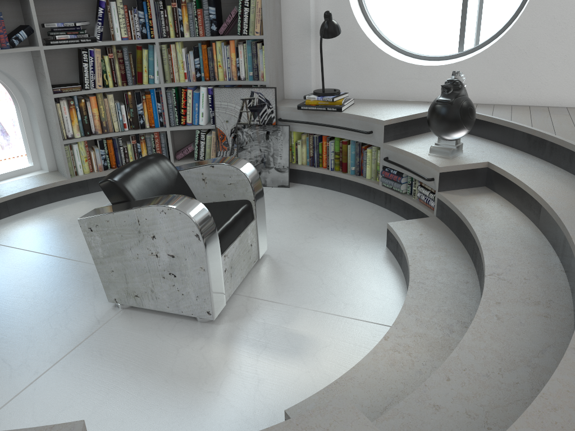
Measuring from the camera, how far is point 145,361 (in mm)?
2346

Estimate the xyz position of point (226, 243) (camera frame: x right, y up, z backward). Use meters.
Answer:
(-0.33, -0.23, -2.68)

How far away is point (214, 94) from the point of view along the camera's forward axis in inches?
173

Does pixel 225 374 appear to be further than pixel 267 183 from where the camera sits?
No

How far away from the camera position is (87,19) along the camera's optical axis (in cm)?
430

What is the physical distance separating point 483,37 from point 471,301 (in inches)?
1937

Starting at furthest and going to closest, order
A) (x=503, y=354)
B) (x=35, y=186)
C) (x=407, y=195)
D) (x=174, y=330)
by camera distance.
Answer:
(x=35, y=186), (x=407, y=195), (x=174, y=330), (x=503, y=354)

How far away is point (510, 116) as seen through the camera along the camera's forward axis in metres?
3.67

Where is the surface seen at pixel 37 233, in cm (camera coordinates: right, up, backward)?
(-187, -24, -373)

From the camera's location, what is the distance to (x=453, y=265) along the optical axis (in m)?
2.72

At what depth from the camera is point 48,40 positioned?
13.0ft

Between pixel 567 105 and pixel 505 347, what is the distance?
280cm

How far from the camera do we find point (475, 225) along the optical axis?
9.12 feet

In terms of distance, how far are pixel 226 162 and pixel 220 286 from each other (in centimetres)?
78

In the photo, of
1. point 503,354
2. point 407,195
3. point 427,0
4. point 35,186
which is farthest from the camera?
point 427,0

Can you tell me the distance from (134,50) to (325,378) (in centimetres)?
352

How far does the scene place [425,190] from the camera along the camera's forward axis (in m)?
3.44

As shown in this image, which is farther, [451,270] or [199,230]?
[451,270]

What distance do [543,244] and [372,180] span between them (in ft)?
5.38

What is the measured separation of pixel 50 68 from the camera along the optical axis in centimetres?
428

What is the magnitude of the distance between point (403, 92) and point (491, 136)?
0.93m

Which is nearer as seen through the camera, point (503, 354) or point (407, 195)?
point (503, 354)

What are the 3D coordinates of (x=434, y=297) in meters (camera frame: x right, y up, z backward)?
(0.72, -0.48, -2.44)
